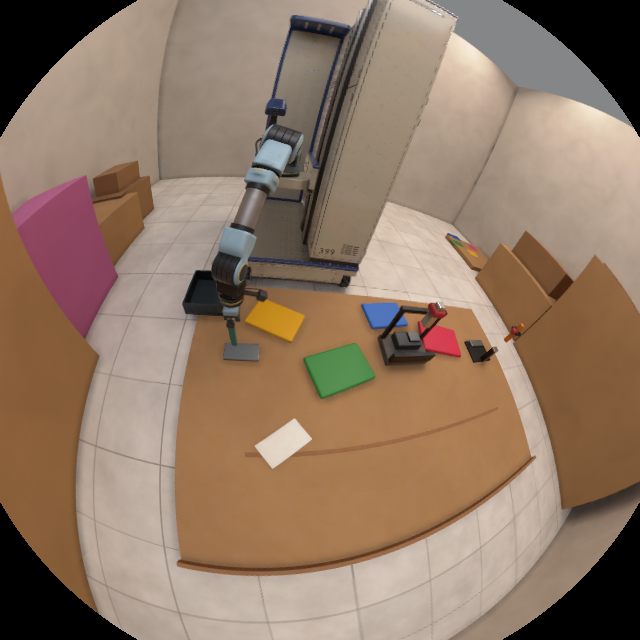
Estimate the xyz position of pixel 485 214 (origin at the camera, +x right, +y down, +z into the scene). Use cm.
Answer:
(223.8, -142.7, 217.6)

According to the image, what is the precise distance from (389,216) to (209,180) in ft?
6.718

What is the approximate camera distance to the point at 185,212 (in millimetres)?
1398

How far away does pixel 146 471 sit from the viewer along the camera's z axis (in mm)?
444

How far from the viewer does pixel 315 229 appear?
2.897 ft

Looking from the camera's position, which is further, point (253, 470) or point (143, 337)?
point (143, 337)

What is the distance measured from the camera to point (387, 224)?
6.469ft

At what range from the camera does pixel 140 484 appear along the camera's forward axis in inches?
15.99

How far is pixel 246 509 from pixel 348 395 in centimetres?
51.7

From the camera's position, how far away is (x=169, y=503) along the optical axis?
0.407 metres

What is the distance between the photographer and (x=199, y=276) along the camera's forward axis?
2.973 feet

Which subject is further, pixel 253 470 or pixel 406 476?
pixel 406 476

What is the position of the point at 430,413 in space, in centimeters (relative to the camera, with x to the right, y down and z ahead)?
(44.8, 37.9, 76.9)

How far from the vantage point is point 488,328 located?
1.332 meters

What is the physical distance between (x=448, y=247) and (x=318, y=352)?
6.920 feet

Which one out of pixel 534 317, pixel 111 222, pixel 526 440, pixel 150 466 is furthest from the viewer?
pixel 534 317

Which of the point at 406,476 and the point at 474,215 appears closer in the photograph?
the point at 406,476

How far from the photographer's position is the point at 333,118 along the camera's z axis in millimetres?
597

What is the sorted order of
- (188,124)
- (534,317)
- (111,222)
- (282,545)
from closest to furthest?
(282,545) → (111,222) → (534,317) → (188,124)

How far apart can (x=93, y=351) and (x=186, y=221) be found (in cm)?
113.8

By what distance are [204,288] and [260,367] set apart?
46.1 centimetres

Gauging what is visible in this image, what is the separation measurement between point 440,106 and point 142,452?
3680 millimetres

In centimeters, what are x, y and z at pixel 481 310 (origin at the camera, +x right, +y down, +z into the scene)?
(129.8, -7.6, 145.6)
